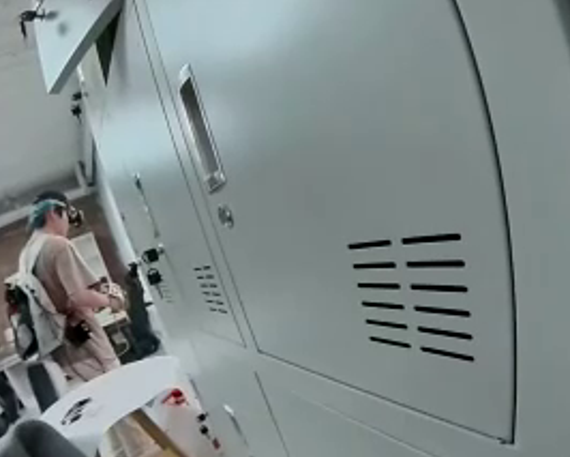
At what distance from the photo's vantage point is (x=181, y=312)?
569 millimetres

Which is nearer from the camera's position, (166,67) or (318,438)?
(318,438)

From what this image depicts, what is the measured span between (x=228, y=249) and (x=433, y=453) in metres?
0.243

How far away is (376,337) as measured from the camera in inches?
6.83

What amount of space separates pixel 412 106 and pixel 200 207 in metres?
0.251

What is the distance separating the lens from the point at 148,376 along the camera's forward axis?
41.50 inches

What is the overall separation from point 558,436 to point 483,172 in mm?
114

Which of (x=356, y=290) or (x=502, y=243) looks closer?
(x=502, y=243)

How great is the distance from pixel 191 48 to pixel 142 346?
3.000 metres

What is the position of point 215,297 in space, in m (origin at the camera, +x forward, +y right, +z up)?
(0.382, -0.085, -0.080)

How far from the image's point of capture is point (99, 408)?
2.858ft

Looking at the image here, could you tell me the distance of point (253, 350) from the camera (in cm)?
33.4

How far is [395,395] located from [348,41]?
0.623 feet

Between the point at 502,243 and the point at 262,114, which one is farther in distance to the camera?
the point at 262,114

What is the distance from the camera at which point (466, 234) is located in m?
0.118

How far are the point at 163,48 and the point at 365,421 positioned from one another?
14.68 inches

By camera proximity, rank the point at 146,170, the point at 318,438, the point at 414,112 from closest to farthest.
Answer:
the point at 414,112 < the point at 318,438 < the point at 146,170

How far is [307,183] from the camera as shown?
7.54 inches

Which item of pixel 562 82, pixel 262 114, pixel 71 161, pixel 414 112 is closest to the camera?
pixel 562 82

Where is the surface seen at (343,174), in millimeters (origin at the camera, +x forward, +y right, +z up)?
(166, 29, 28)

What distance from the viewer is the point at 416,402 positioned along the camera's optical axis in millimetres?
155

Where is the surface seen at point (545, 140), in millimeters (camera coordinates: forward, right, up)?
(89, 81, 33)

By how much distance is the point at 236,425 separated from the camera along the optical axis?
53.7 centimetres
